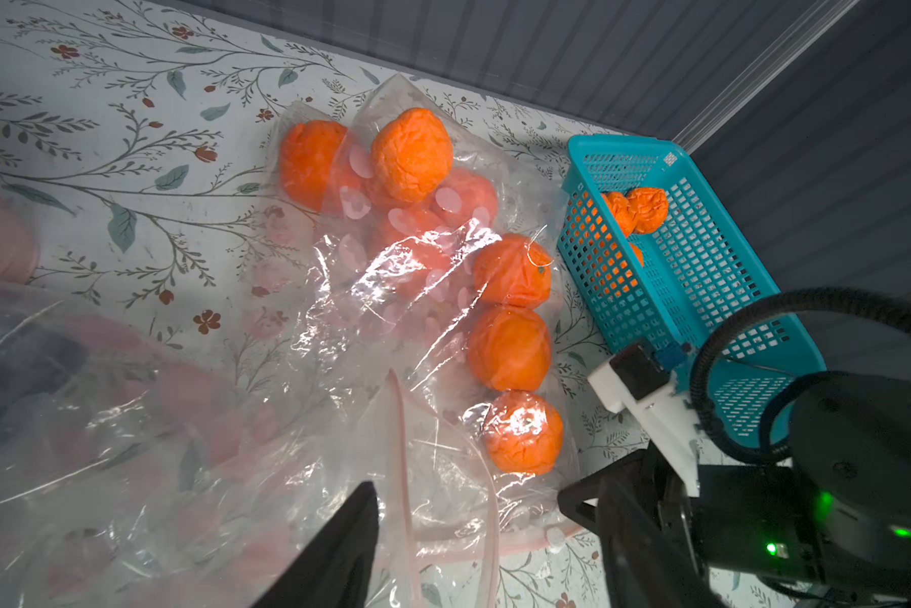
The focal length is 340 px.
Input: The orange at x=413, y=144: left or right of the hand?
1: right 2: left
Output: 2
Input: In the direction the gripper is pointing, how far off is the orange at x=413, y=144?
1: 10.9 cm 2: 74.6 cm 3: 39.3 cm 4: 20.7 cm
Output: 4
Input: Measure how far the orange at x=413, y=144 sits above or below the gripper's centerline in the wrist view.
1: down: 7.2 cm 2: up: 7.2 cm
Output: 2
